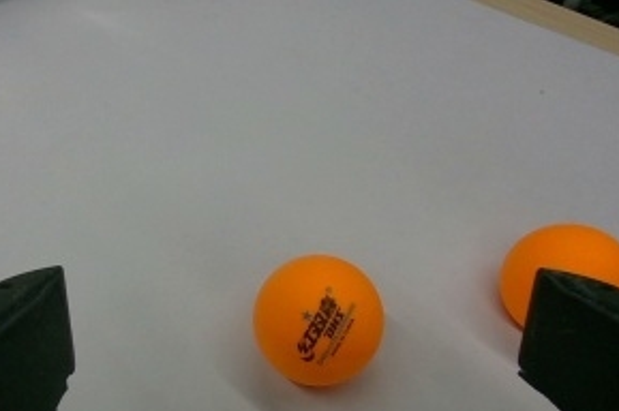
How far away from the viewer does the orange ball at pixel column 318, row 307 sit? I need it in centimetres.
12.6 cm
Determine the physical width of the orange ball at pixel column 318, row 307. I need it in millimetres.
37 mm
